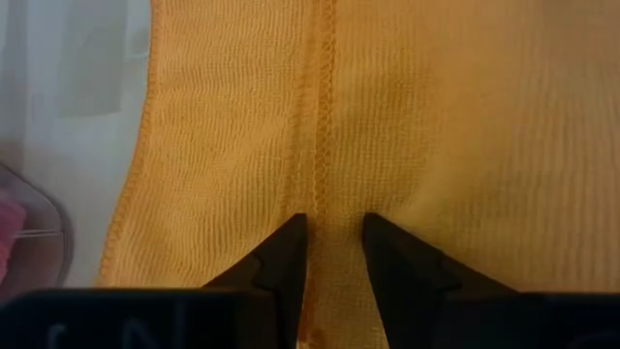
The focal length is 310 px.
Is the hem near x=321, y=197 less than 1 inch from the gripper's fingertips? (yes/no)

Yes

